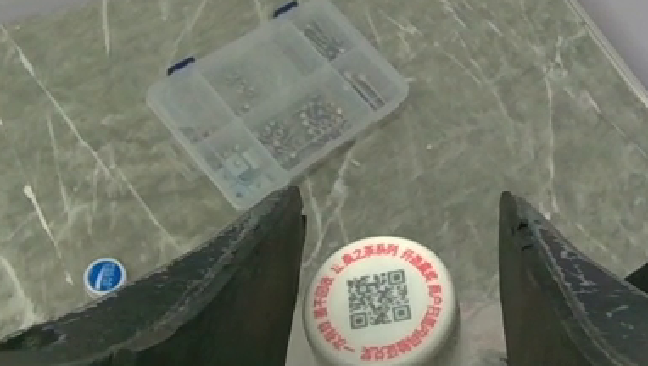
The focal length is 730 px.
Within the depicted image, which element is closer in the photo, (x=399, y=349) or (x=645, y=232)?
(x=399, y=349)

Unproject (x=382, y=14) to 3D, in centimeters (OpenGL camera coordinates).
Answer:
(6.4, 18.2, -77.6)

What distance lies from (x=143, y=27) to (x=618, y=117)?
0.51 metres

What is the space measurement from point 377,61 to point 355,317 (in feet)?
1.94

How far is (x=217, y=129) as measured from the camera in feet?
2.14

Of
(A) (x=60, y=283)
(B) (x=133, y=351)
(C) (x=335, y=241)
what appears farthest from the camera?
(C) (x=335, y=241)

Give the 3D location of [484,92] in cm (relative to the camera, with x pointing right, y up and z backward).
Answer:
(17.0, 9.6, -75.7)

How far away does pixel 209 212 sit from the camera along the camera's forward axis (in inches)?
25.55

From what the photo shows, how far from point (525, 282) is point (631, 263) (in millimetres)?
661

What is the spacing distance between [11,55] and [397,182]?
362 millimetres

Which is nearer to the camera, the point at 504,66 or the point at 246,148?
the point at 246,148

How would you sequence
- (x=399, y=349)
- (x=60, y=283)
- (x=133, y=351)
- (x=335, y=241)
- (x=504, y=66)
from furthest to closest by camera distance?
(x=504, y=66) → (x=335, y=241) → (x=60, y=283) → (x=399, y=349) → (x=133, y=351)

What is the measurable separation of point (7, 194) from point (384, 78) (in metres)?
0.34

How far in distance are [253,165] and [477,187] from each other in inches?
8.50

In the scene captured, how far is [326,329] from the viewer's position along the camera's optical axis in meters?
0.14

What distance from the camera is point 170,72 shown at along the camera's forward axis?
65.5 centimetres

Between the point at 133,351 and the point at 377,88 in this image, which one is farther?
the point at 377,88

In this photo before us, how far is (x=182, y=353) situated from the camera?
3.23 inches

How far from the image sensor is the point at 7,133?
0.65 meters

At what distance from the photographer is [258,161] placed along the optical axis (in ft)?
2.16

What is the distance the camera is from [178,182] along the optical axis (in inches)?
25.86

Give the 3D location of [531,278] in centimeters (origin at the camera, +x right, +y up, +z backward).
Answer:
(2.9, -1.3, -9.9)

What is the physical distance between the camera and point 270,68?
698 millimetres
